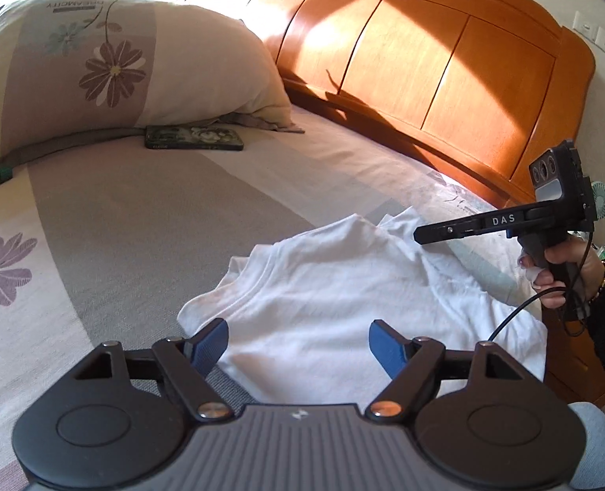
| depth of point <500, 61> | 498 mm. |
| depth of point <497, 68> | 507 mm. |
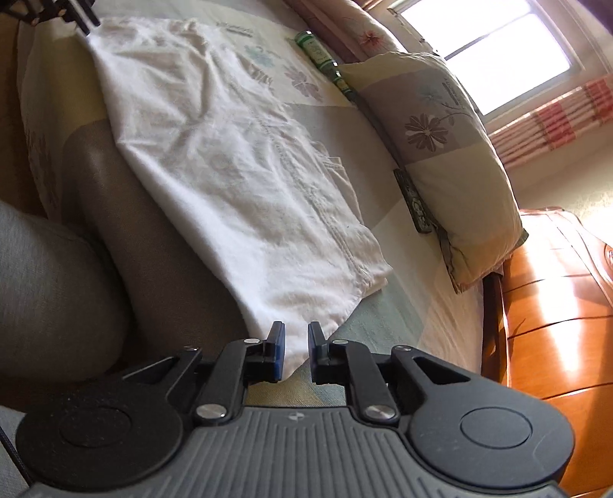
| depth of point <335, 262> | 301 mm. |
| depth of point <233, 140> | 275 mm. |
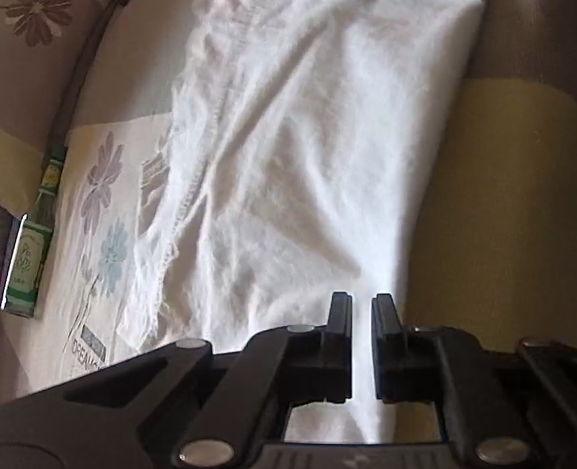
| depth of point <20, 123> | 634 mm. |
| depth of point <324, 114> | 251 mm. |
